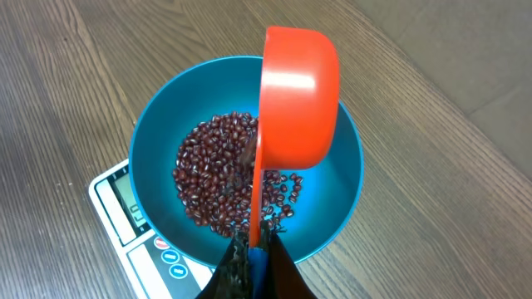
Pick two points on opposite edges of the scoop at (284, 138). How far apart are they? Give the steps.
True span ≈ 2.9 cm
Edge pixels: (257, 136), (331, 142)
Apparent span = √((331 − 257)² + (142 − 136)²) = 74 px
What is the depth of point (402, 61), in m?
0.39
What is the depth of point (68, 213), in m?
0.26
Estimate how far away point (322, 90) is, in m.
0.10
